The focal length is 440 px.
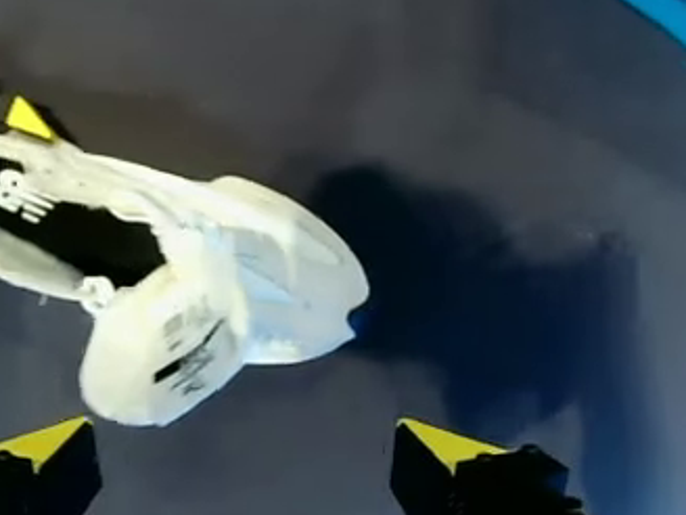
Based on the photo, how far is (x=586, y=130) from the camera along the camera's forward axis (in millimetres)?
295

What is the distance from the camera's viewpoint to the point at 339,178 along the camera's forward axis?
11.17 inches

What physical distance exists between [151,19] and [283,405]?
11.52 inches

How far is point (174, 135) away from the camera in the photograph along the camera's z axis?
27.0 centimetres

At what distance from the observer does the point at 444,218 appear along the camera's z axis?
294mm

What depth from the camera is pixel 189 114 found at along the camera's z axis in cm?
26.9

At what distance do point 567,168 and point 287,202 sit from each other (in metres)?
0.210

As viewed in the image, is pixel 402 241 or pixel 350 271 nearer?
pixel 350 271

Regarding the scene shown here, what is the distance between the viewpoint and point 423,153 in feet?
0.939

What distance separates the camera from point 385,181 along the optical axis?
0.287 metres

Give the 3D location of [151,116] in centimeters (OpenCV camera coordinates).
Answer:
(-12.6, -9.8, 26.7)

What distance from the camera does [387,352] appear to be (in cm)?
30.3

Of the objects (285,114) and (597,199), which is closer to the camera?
(285,114)

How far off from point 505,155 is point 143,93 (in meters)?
0.254

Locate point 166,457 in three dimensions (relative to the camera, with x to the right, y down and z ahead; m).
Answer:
(-0.132, 0.159, 0.299)

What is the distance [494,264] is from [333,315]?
13.5 cm

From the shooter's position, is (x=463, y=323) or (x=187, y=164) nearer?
(x=187, y=164)

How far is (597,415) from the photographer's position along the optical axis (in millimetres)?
330

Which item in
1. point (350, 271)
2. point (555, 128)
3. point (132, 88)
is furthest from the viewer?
point (555, 128)

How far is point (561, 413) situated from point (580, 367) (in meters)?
0.041

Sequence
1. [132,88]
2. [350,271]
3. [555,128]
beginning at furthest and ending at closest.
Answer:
[555,128], [132,88], [350,271]

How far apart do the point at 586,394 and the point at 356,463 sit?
0.672 feet

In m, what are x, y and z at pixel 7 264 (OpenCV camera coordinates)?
(-0.186, 0.003, 0.194)
